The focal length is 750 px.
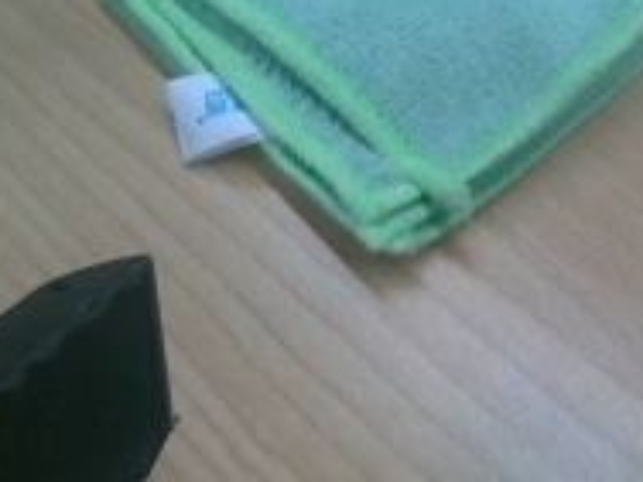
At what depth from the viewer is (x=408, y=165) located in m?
0.16

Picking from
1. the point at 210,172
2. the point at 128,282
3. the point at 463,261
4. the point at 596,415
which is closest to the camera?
the point at 128,282

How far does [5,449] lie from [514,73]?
0.424 ft

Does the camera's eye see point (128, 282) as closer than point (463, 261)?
Yes

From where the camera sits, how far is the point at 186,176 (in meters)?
0.18

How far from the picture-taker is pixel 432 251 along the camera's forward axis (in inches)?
6.48

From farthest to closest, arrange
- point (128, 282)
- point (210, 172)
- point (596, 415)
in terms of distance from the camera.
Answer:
point (210, 172)
point (596, 415)
point (128, 282)

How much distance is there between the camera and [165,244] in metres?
0.18

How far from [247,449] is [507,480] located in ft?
0.17

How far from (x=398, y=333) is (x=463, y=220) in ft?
0.10

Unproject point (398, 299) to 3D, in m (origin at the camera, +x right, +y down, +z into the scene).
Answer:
(0.017, 0.013, 0.161)

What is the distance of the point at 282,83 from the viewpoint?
0.18 meters

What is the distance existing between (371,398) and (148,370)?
0.240ft

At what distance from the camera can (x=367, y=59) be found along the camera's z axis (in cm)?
17.0

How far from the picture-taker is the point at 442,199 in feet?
0.51

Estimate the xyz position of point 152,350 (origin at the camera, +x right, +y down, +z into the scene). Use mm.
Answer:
(-18, 12, 88)

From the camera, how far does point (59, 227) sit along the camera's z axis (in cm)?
18.3

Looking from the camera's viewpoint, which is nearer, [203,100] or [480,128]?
[480,128]

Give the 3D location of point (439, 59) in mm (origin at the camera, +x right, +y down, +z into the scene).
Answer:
(27, -41, 166)

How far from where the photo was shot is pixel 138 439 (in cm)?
8.5

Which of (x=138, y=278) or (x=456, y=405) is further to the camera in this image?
(x=456, y=405)

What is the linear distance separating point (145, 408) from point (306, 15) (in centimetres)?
11.7
